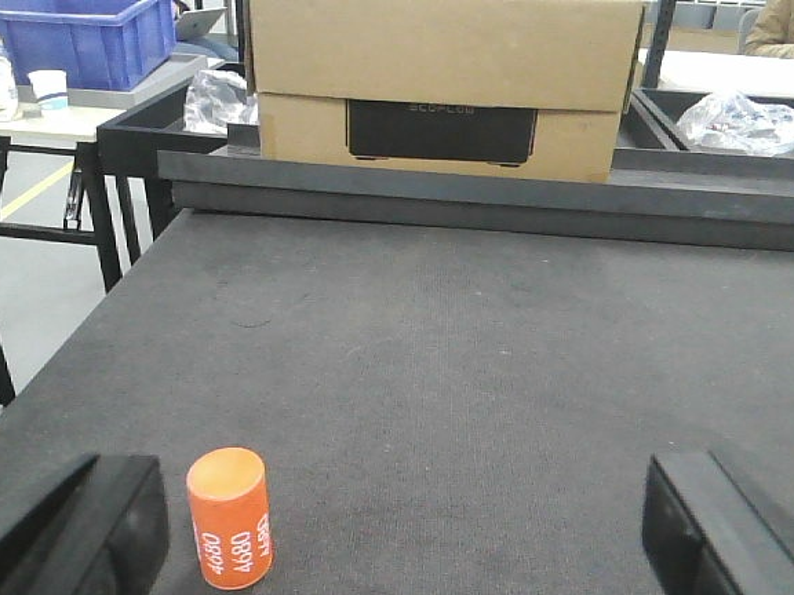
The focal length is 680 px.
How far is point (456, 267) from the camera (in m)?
0.80
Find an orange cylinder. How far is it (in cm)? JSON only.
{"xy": [226, 481], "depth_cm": 39.5}
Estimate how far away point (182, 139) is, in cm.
122.1
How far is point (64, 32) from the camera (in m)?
1.34
